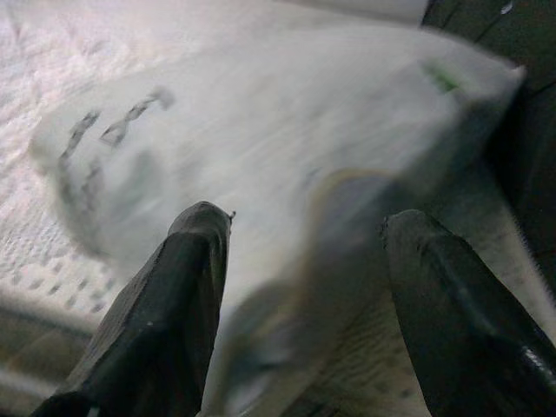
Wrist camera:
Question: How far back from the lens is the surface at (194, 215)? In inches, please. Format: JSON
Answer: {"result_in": 3.4}

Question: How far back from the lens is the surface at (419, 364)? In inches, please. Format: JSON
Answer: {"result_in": 3.1}

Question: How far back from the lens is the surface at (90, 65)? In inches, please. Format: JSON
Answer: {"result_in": 24.6}

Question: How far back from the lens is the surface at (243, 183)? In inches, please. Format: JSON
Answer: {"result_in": 7.7}

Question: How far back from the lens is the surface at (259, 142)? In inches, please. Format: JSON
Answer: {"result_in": 8.2}

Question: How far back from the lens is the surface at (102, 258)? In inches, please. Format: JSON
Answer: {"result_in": 12.2}

